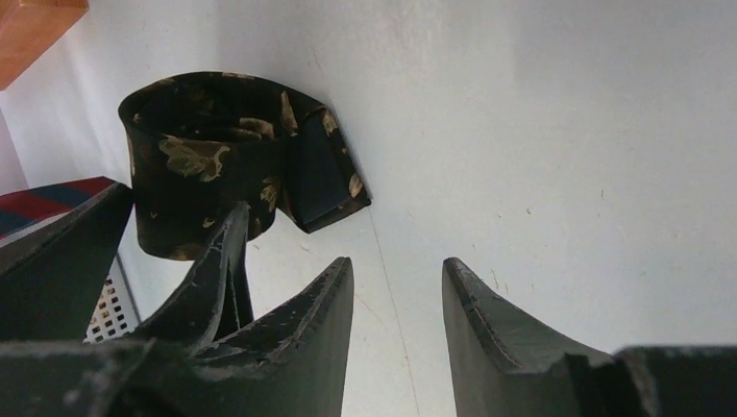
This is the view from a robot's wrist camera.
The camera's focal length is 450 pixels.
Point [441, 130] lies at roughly twenty centimetres from the camera.
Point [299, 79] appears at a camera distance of twenty-five centimetres.
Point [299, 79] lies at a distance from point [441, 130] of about ten centimetres.
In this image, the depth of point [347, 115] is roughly twenty-four centimetres.
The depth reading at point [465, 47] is eighteen centimetres.
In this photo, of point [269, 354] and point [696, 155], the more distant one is point [696, 155].
